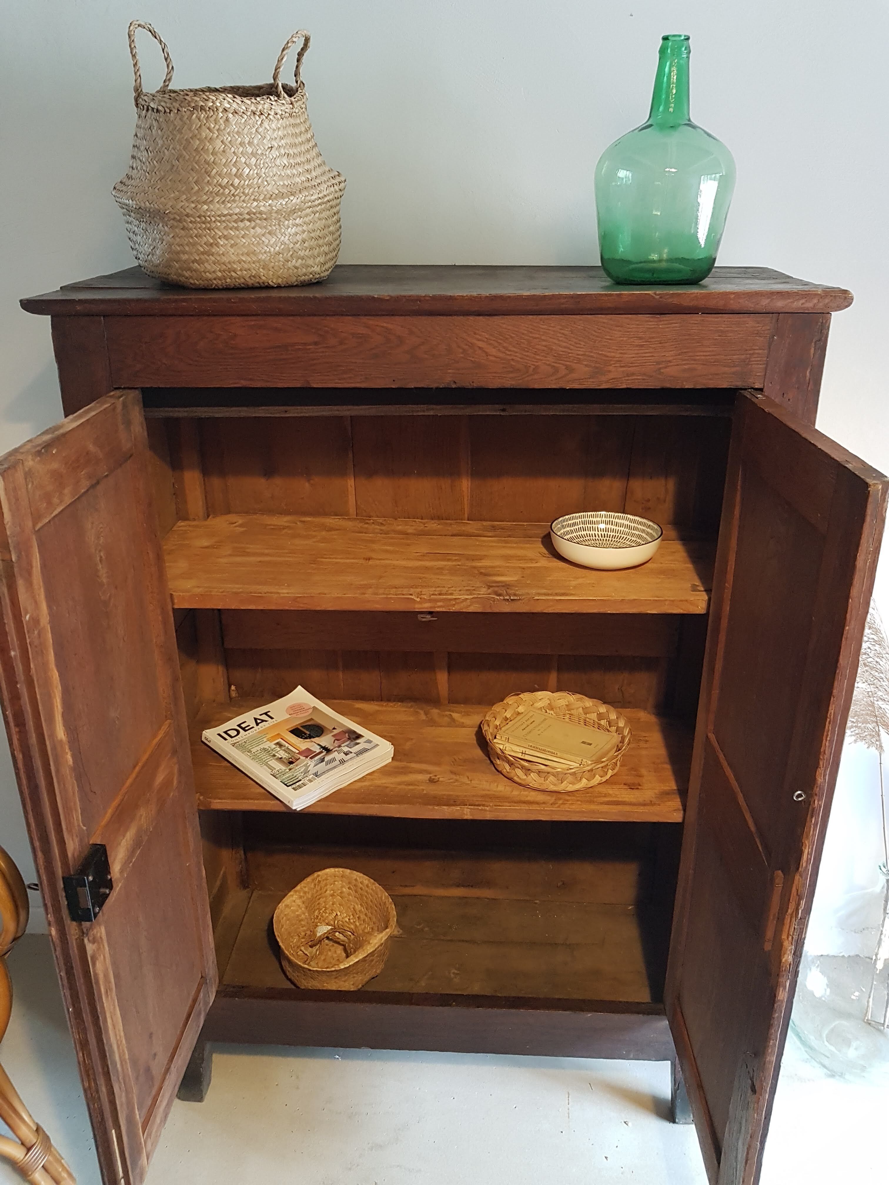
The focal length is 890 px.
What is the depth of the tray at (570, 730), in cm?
156.7
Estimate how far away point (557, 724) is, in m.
1.540
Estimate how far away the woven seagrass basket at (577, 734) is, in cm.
156.7
